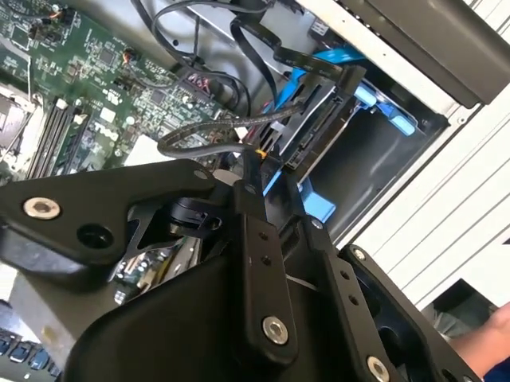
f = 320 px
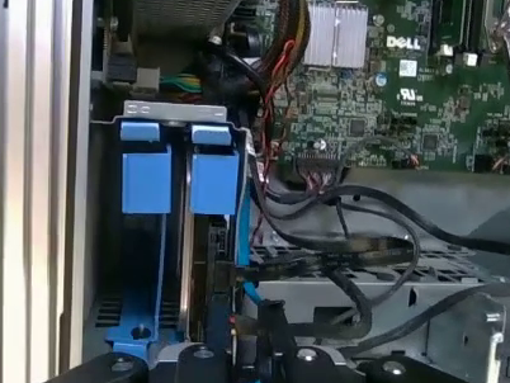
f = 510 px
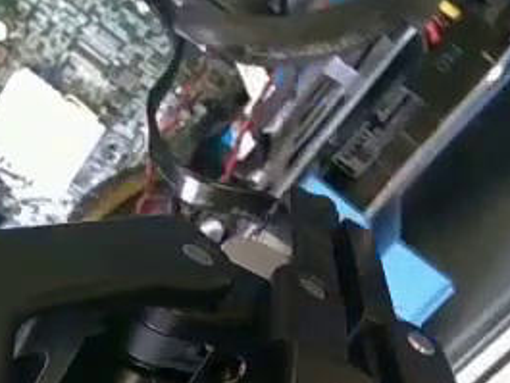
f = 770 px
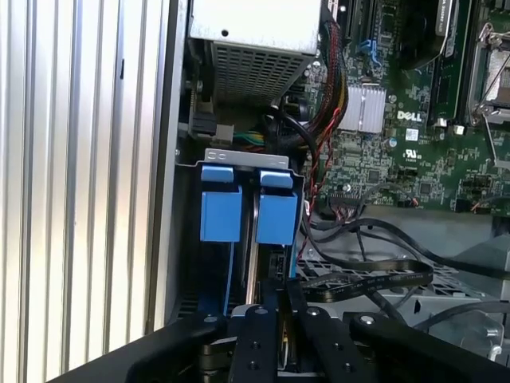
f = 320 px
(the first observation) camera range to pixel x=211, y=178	0.112 m
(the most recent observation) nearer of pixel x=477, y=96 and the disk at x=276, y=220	the disk at x=276, y=220
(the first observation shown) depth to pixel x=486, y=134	0.348 m
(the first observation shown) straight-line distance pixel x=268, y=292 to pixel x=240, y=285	0.007 m
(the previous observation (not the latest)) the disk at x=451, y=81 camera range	0.189 m
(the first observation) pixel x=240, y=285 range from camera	0.075 m
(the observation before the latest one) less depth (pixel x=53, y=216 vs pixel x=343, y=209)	pixel x=343, y=209
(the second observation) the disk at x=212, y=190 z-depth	0.217 m
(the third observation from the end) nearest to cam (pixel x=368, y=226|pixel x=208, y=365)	pixel x=208, y=365
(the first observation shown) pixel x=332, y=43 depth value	0.185 m
